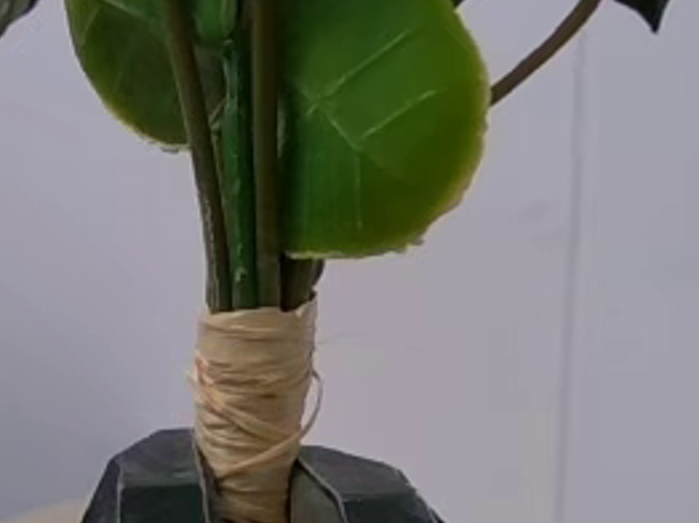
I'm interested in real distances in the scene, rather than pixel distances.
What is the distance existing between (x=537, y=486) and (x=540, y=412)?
0.052 meters

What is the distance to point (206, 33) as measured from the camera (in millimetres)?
90

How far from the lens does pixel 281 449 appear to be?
0.091 m

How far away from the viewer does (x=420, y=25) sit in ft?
0.293

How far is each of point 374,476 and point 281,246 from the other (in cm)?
2.1

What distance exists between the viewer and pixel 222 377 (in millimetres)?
91

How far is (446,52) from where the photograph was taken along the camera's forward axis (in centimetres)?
8.9

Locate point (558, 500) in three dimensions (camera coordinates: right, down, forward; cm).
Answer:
(13.6, 15.8, 71.3)

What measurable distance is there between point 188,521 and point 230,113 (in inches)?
1.36

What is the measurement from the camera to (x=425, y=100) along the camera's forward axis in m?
0.089

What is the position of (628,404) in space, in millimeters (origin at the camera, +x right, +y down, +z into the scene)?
(168, 89, 679)

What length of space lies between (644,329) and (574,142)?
0.120m

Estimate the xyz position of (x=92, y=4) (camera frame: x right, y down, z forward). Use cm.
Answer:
(-2.3, -2.3, 9.4)

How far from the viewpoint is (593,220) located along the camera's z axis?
67.6 cm

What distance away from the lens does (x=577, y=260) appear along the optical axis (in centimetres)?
68.6

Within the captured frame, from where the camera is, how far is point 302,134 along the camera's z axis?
90 millimetres

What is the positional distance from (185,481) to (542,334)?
0.636 m

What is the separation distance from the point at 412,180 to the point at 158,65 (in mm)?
24
